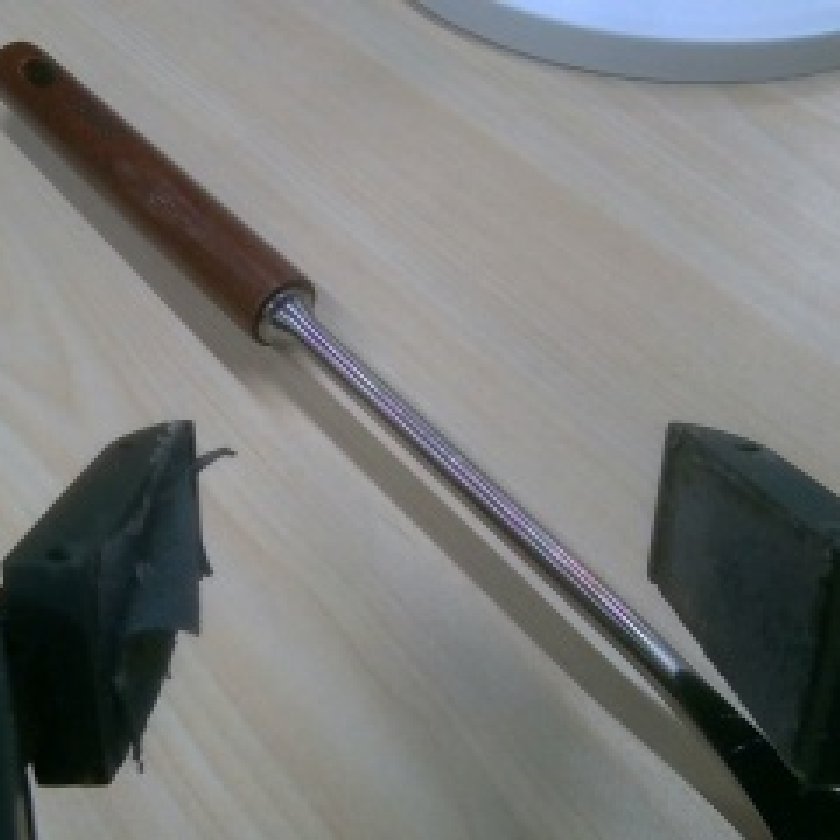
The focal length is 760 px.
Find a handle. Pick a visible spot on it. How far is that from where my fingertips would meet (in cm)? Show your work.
Where the fingertips would meet: pixel (419, 464), depth ~ 11.2 cm
Handle: pixel (204, 236), depth ~ 16.4 cm
Ahead = object depth - fingertip depth = 16.4 - 11.2 = 5.2 cm
Right of the fingertips ~ -4.2 cm
Down from the fingertips ~ -4.6 cm
Straight-line distance = sqrt(ahead**2 + right**2 + down**2) = sqrt(5.2**2 + (-4.2)**2 + (-4.6)**2) = 8.1 cm
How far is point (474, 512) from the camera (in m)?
0.148
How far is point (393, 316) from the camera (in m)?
0.173
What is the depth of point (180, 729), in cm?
13.0
